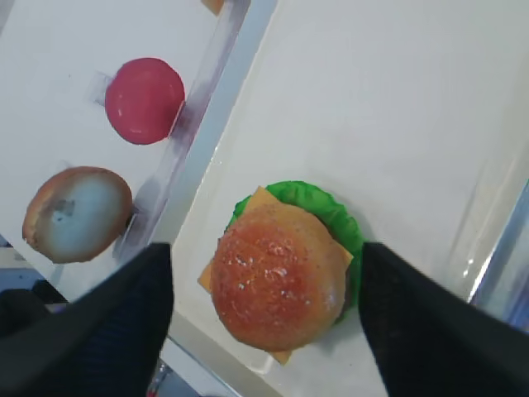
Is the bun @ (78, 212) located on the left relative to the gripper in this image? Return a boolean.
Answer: true
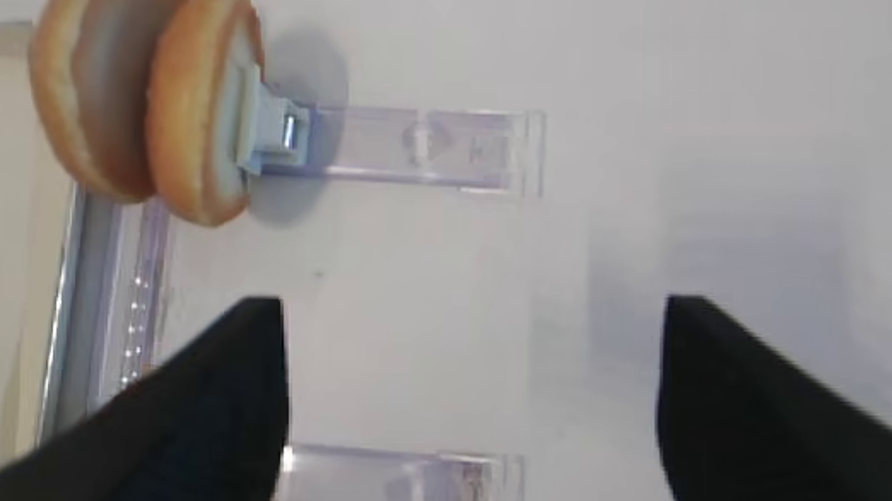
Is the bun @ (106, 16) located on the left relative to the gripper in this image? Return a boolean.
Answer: true
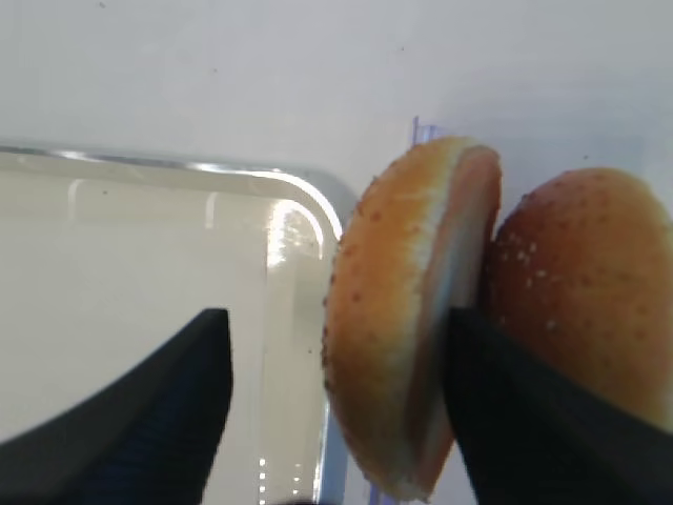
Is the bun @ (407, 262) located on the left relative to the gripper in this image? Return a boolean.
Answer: false
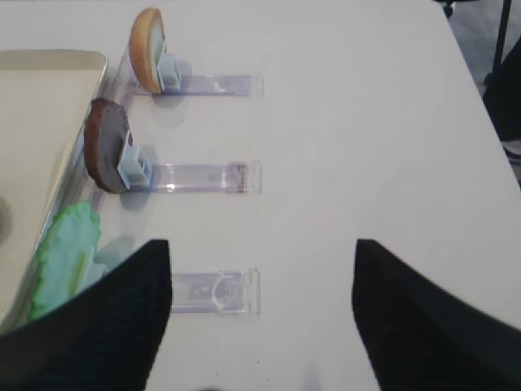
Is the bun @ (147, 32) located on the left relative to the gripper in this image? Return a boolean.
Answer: true
